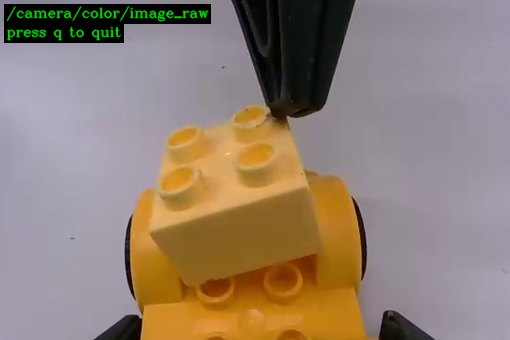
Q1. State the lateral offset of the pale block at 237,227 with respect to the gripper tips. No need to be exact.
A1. left: 5 millimetres

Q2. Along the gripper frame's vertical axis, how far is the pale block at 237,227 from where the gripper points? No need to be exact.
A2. up: 35 millimetres

